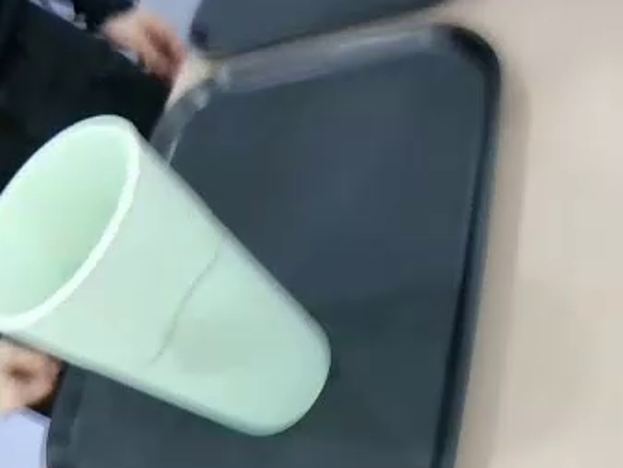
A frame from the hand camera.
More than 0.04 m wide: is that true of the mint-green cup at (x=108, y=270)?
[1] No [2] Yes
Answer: [2] Yes
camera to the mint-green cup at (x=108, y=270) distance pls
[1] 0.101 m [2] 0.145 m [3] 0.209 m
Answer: [3] 0.209 m
